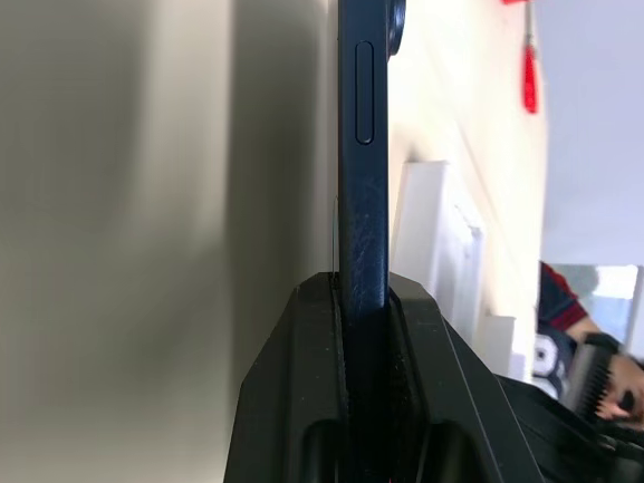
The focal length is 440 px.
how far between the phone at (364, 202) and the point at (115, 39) Approximately 66 mm
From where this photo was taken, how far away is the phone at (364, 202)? Approximately 79 mm
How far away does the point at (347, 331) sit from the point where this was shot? Approximately 75 mm
